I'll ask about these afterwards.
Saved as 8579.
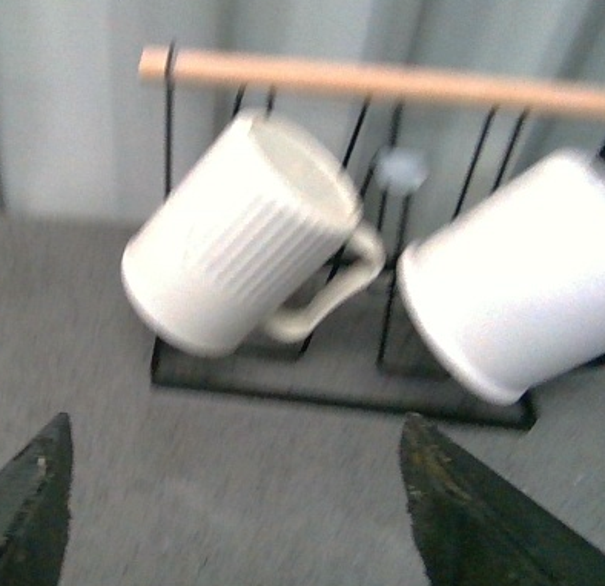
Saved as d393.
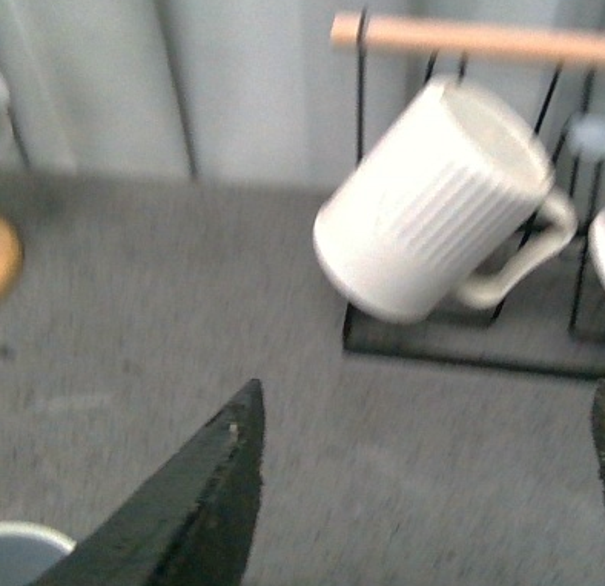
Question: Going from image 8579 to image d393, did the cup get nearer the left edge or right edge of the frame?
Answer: Right edge.

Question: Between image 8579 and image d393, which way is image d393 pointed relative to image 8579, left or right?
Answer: Left.

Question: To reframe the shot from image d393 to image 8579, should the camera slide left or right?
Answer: Right.

